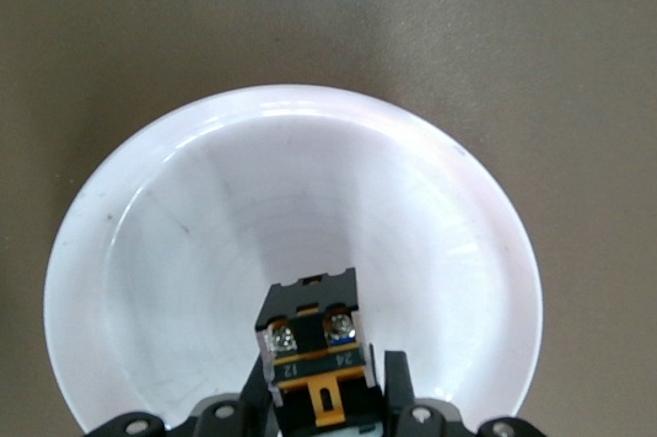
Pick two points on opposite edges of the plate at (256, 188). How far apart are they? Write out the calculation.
Actual size ≈ 17.5 cm
Edge pixels: (50, 259), (533, 256)
Apparent size = sqrt((533 - 50)^2 + (259 - 256)^2) = 483 px
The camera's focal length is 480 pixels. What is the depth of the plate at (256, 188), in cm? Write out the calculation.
Distance = focal length * actual size / apparent size = 480 * 17.5 / 483 = 17.4 cm
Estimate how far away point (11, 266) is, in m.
0.185
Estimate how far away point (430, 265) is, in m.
0.185
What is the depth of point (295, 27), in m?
0.169
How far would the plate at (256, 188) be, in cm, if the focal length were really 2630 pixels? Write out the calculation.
Distance = focal length * actual size / apparent size = 2630 * 17.5 / 483 = 95.3 cm
